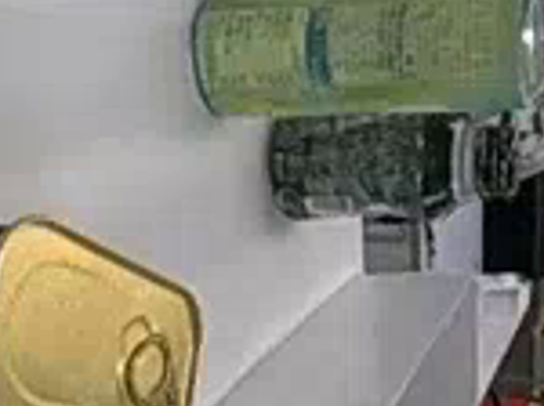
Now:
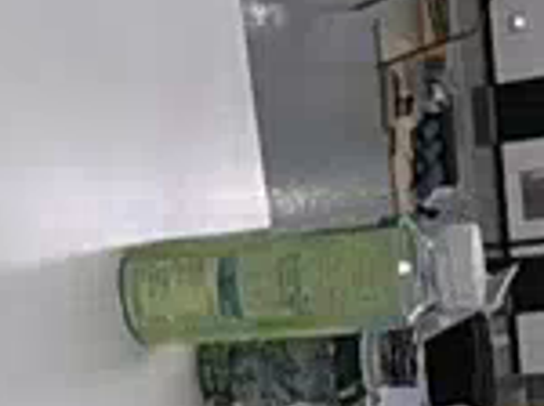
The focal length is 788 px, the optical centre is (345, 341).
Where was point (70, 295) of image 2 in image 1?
[142, 37]
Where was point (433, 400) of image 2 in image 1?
[486, 264]
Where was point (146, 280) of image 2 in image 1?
[223, 34]
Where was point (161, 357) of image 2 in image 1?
[233, 129]
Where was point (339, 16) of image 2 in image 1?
out of view
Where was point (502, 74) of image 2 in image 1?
out of view
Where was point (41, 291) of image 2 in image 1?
[109, 19]
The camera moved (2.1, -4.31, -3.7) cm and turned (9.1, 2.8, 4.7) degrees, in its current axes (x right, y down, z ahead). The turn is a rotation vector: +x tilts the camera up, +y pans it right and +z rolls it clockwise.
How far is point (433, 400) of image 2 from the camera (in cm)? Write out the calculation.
In image 1: (486, 264)
Lens distortion: small
Without the rotation = (486, 264) rotated by (-9.1, -2.8, -4.7) degrees = (444, 380)
Parallax in y = 380 - 400 = -20 px
Pixels from centre = 380 - 341 = 39 px
Depth = (focal length · move down - pixels from centre · move ahead) / parallax = (788 · (-4.31) - 39 · (-3.7)) / (-20) = (-3396.28 - (-144.3)) / (-20) = -3251.98 / (-20) = 162.6 cm
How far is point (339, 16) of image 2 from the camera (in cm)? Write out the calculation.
In image 1: out of view, so can't triangulate
Estimated depth ≈ 395.9 cm
